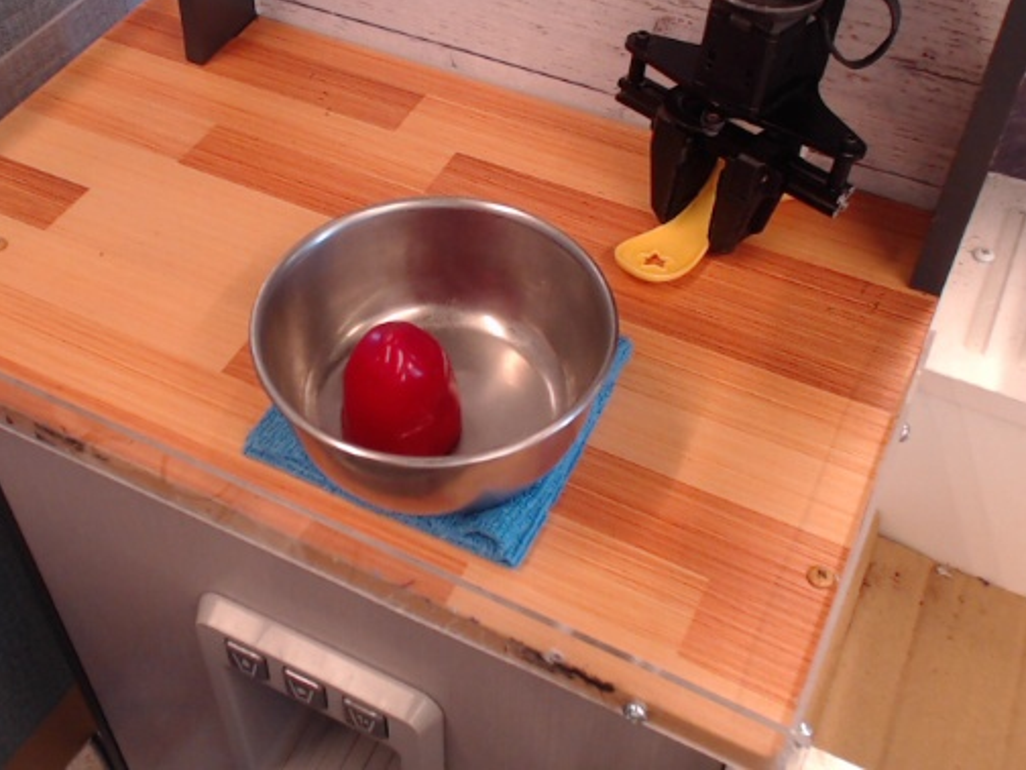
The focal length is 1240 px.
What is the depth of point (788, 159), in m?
0.457
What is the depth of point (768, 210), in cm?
48.6
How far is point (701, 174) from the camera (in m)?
0.502
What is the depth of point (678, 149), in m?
0.476
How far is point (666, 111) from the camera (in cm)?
47.2
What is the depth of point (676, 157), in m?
0.479
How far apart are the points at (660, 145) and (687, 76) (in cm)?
3.1
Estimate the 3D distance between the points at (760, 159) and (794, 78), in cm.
3.3
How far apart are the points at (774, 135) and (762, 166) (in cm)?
1.5
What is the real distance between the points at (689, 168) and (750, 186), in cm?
4.0
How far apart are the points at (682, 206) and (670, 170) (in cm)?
2.9
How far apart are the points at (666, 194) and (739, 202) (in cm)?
3.6
